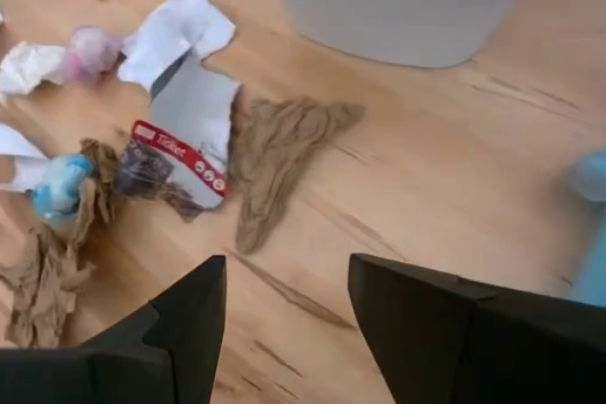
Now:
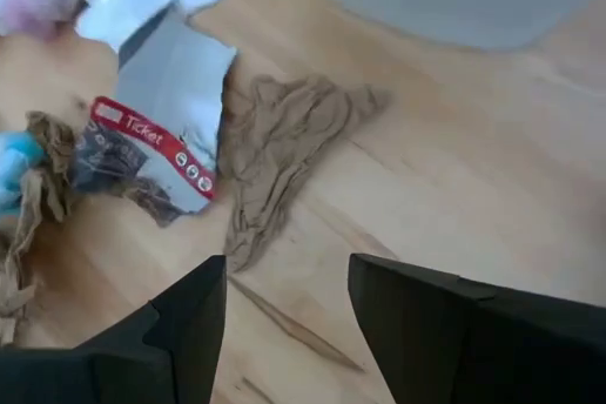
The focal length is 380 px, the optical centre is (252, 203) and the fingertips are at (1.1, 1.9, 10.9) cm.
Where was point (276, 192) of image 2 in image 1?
[274, 187]
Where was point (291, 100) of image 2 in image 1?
[283, 115]
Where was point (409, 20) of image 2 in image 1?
[370, 49]
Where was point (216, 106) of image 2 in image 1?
[226, 124]
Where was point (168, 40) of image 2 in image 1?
[187, 78]
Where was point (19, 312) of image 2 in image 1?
[78, 290]
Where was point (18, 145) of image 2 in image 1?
[76, 161]
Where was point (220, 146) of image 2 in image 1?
[230, 154]
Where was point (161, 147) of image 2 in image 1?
[184, 158]
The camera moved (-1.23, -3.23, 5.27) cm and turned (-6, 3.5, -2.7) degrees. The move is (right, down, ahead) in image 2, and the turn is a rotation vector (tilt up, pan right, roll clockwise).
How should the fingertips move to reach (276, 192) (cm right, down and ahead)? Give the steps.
Same point in image 1: (274, 187)
Lens distortion: small
With the camera's turn undone = (274, 187) rotated by (6, -3.5, 2.7) degrees = (253, 147)
Disparity in y = 147 − 192 = -45 px
Pixels from centre = 147 − 203 = -56 px
Depth = (focal length × move down − pixels from centre × move ahead) / disparity = (380 × (-3.23) − (-56) × 5.27) / (-45) = (-1227.4 − (-295.12)) / (-45) = -932.28 / (-45) = 20.7 cm
Right of the camera = (x − centre x) × depth / focal length = (276 − 252) × 20.7 / 380 = 1.3 cm
Down from the camera = (y − centre y) × depth / focal length = (192 − 203) × 20.7 / 380 = -0.6 cm
From the fingertips = (right, down, depth) − fingertips = (1.3, -0.6, 20.7) − (1.1, 1.9, 10.9) = (0.2, -2.5, 9.8) cm
Would the fingertips close on that exact spot? no
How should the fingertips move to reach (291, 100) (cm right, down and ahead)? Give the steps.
Same point in image 1: (283, 115)
Lens distortion: small
With the camera's turn undone = (283, 115) rotated by (6, -3.5, 2.7) degrees = (265, 73)
Disparity in y = 73 − 100 = -27 px
Pixels from centre = 73 − 203 = -130 px
Depth = (focal length × move down − pixels from centre × move ahead) / disparity = (380 × (-3.23) − (-130) × 5.27) / (-27) = (-1227.4 − (-685.1)) / (-27) = -542.3 / (-27) = 20.1 cm
Right of the camera = (x − centre x) × depth / focal length = (291 − 252) × 20.1 / 380 = 2.1 cm
Down from the camera = (y − centre y) × depth / focal length = (100 − 203) × 20.1 / 380 = -5.4 cm
From the fingertips = (right, down, depth) − fingertips = (2.1, -5.4, 20.1) − (1.1, 1.9, 10.9) = (1.0, -7.3, 9.2) cm
Would the fingertips close on that exact spot? no
